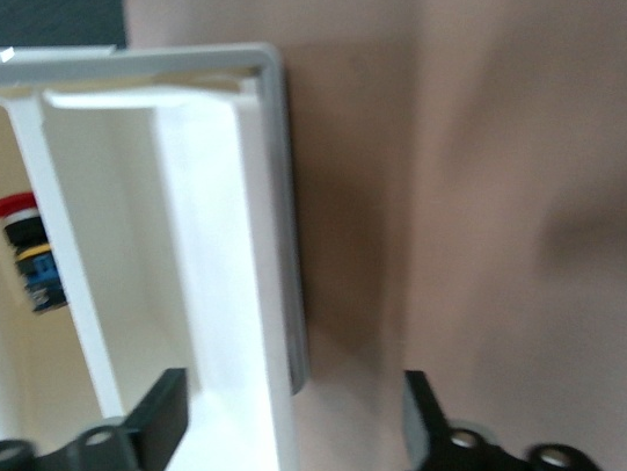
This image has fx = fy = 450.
z offset pixel (315, 125) from pixel (239, 183) - 10.0 centimetres
closer to viewer pixel (491, 355) vs pixel (537, 23) - pixel (537, 23)
line length pixel (537, 23) to pixel (491, 355) - 14.1 centimetres
pixel (191, 201) distance from lens - 27.1 centimetres
